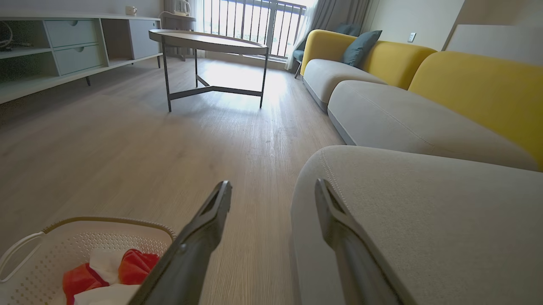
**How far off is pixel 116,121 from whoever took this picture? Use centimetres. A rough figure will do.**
119 cm

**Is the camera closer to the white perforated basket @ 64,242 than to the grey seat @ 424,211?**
No

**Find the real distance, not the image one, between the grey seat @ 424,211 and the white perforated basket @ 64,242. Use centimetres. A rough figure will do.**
72 cm

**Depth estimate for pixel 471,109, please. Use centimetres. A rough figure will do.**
108 cm

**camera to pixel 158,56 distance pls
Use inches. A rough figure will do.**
89 in

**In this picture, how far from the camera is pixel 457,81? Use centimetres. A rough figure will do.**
120 cm

